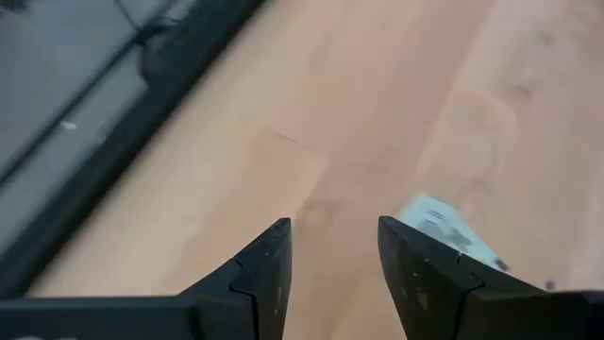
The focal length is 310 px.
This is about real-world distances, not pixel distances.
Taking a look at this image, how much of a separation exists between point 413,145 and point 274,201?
9.3 centimetres

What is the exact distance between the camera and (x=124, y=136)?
194 millimetres

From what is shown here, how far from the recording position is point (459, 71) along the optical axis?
0.681 ft

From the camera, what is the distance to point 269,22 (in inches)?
9.39

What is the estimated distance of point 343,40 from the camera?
0.740 feet

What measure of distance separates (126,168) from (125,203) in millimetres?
24

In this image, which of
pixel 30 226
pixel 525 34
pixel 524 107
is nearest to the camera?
pixel 30 226

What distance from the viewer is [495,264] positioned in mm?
161

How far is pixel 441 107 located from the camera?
0.199m

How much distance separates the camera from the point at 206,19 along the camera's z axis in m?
0.222

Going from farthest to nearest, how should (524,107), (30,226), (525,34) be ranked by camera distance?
(525,34)
(524,107)
(30,226)

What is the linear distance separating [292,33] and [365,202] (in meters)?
0.142

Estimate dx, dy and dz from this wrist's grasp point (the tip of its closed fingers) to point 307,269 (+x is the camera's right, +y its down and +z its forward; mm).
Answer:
(-9, 34, 59)

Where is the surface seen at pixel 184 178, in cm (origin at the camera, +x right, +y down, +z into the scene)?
(-7.7, 0.3, 19.5)

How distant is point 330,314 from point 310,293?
0.015 m

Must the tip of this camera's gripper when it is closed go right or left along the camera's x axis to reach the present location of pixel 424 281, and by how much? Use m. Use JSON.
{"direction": "right", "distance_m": 0.019}

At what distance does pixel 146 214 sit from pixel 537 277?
0.223 m

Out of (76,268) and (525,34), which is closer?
(76,268)

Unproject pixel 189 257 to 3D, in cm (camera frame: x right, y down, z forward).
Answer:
(-6.7, 4.9, 17.7)

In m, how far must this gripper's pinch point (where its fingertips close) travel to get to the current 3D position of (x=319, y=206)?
0.072

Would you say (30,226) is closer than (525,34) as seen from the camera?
Yes

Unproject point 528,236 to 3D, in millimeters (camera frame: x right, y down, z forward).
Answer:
(122, 34, 165)

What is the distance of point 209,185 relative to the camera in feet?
0.629

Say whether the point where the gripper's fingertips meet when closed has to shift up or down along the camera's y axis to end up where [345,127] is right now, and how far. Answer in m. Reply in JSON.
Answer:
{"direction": "up", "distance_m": 0.049}

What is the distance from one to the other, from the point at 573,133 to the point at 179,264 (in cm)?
24.8

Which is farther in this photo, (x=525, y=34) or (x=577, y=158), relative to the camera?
(x=525, y=34)

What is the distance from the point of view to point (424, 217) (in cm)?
17.2
